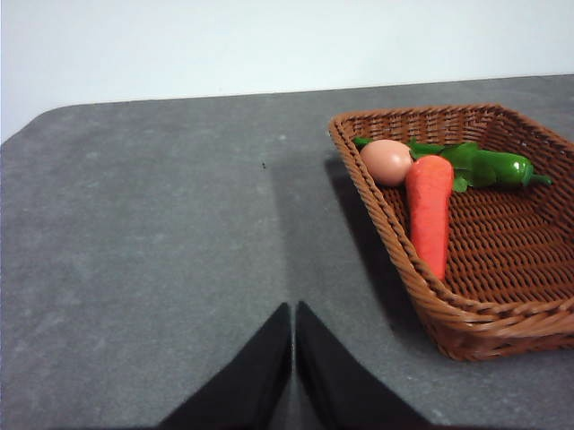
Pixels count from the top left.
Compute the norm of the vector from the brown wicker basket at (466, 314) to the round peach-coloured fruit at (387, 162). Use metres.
0.208
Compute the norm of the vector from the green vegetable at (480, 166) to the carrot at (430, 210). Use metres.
0.104
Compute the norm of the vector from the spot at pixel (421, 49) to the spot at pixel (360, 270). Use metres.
0.536
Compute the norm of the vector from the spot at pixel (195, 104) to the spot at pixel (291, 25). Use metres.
0.200
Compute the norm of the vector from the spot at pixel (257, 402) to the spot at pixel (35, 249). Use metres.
0.356
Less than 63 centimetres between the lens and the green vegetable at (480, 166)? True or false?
true
